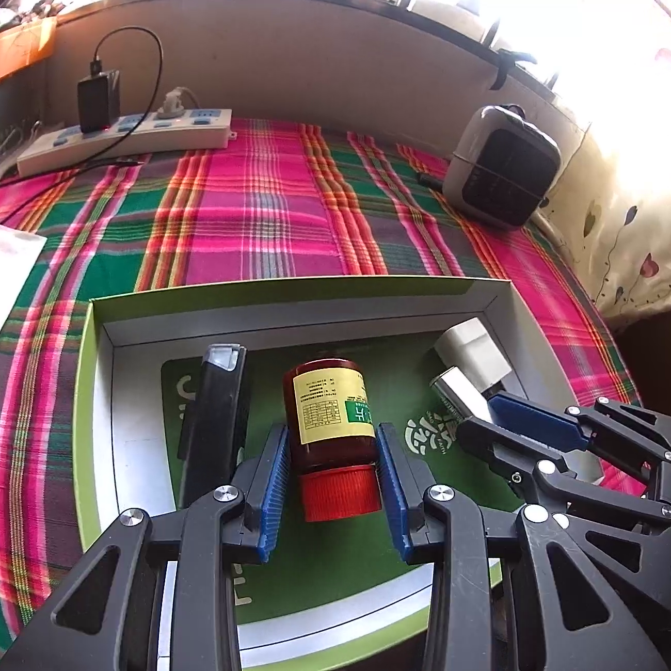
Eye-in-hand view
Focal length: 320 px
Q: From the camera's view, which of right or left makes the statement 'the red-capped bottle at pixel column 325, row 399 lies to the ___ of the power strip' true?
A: Right.
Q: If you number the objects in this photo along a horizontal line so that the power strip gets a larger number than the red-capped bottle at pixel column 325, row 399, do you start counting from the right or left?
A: Right.
